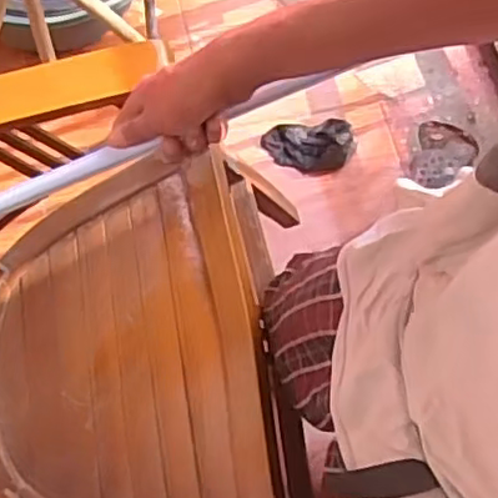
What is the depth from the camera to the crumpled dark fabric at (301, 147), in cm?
165.3
